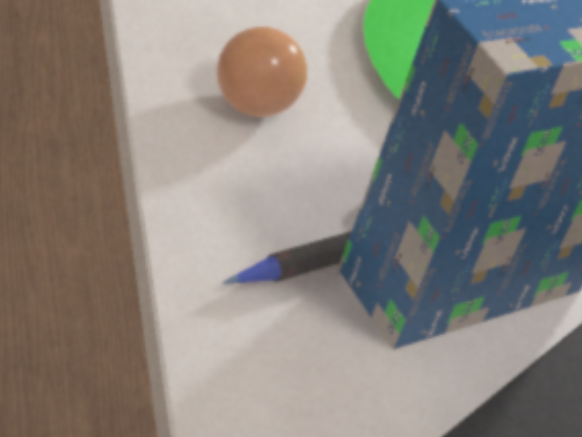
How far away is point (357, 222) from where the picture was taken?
754mm

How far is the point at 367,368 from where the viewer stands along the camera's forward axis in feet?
2.412

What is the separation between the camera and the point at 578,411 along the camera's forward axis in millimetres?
729

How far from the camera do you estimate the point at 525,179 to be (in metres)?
0.689

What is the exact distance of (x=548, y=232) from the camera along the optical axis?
74.2cm

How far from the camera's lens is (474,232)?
702 mm

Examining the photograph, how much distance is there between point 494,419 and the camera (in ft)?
2.335
